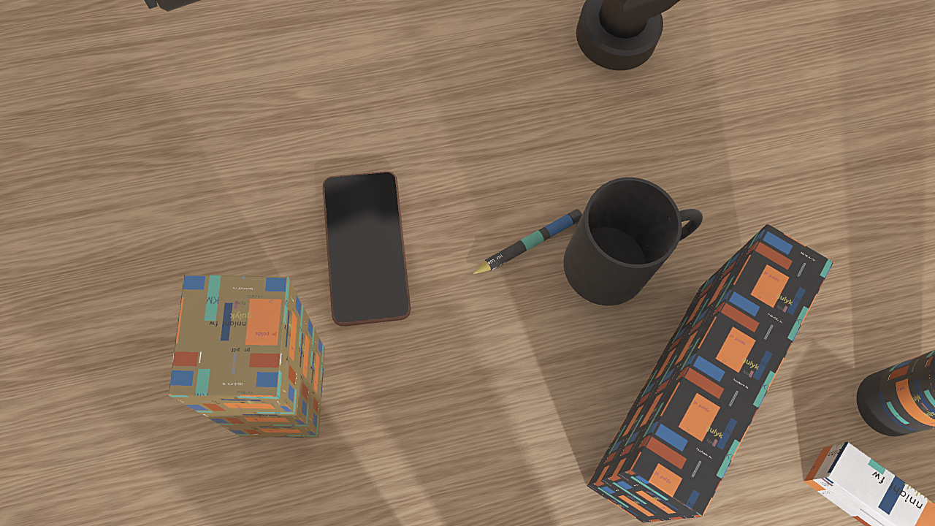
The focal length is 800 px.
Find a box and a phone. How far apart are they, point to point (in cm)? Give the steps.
Box: pixel (711, 380), depth ≈ 58.0 cm
Phone: pixel (365, 249), depth ≈ 76.5 cm
Gap in the image plane ≈ 29.0 cm
Depth gap = 76.5 - 58.0 = 18.5 cm
Distance = √(gap in the image plane² + depth gap²) = √(29.0² + 18.5²) = 34.4 cm
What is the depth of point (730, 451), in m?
0.56
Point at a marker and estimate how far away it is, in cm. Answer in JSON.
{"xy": [529, 241], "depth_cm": 77.1}
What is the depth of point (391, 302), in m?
0.75
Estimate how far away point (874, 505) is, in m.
0.67
